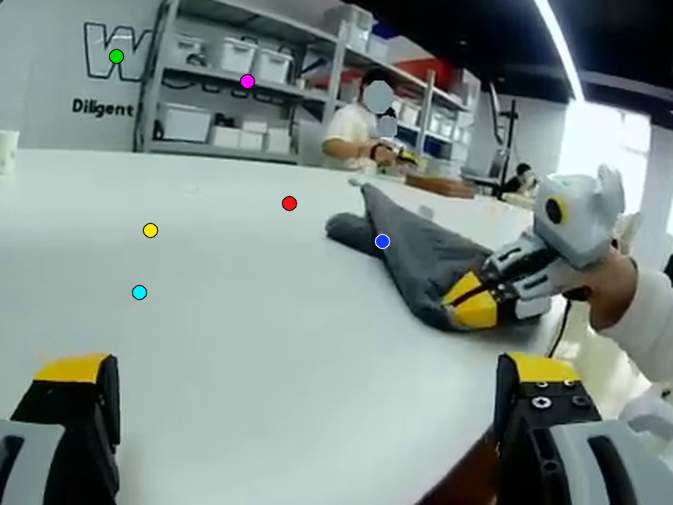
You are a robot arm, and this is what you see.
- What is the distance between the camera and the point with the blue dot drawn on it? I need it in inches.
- 16.7 inches
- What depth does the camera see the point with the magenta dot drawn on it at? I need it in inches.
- 84.7 inches
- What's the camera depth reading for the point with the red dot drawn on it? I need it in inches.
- 26.0 inches
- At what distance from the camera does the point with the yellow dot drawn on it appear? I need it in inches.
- 14.0 inches
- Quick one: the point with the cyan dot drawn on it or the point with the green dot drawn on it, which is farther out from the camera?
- the point with the green dot drawn on it
